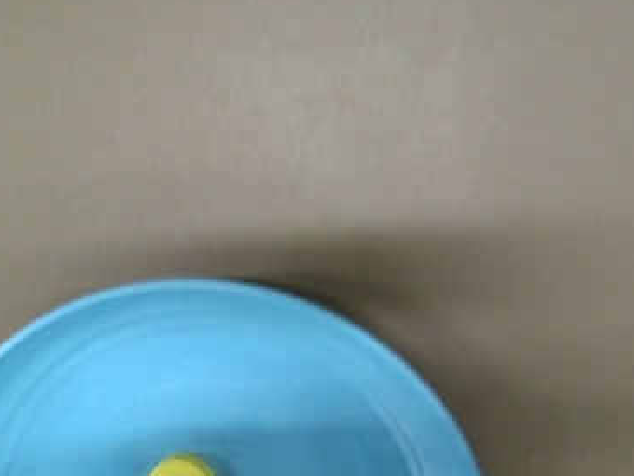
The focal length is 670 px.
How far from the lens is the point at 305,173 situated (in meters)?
0.231

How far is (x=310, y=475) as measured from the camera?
0.234 meters

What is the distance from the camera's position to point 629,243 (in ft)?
0.754

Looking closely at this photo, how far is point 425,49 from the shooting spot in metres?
0.227

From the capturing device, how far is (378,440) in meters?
0.229

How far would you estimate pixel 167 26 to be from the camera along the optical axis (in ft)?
0.750

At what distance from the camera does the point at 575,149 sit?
228 mm

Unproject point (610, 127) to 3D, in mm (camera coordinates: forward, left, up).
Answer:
(227, -99, 37)

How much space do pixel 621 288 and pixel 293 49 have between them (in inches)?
5.47

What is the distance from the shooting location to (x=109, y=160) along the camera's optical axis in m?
0.233

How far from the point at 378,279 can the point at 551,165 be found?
0.070 metres

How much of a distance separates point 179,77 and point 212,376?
0.103m

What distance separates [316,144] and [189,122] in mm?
44

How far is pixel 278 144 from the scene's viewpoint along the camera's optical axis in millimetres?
231

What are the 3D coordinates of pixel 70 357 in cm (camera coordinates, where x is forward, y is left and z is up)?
(22.3, 8.3, -4.0)

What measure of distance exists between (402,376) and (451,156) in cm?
7.6

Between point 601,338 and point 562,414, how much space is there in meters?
0.031

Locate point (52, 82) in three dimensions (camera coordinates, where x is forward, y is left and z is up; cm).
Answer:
(23.2, 9.0, 5.3)
